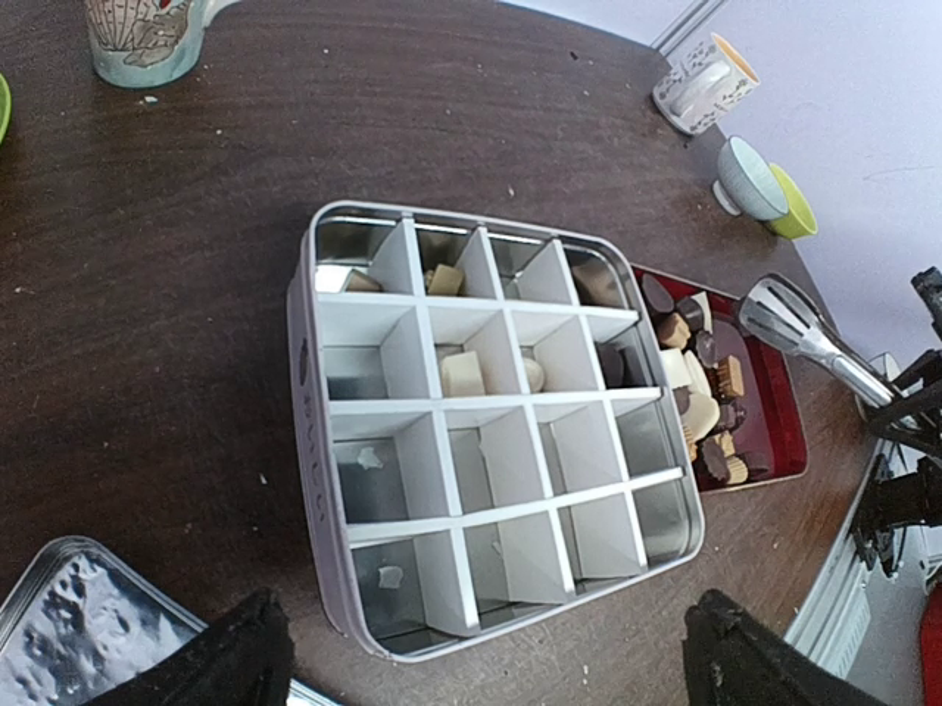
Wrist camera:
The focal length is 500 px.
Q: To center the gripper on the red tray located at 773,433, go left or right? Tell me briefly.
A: The answer is right.
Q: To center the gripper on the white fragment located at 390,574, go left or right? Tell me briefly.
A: The answer is left.
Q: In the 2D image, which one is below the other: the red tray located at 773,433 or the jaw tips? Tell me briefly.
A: The jaw tips appear below the red tray located at 773,433 in the 2D image.
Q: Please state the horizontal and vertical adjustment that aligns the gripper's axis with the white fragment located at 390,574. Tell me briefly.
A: Go 4.2 centimeters left and 7.8 centimeters down.
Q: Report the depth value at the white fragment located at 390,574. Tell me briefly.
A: 20.0 centimeters from the camera.
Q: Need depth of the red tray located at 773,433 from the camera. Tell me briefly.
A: Close to 39.9 centimeters.
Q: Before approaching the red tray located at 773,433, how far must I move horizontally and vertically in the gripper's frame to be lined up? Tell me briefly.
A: Move 26.3 centimeters right and 13.3 centimeters down.
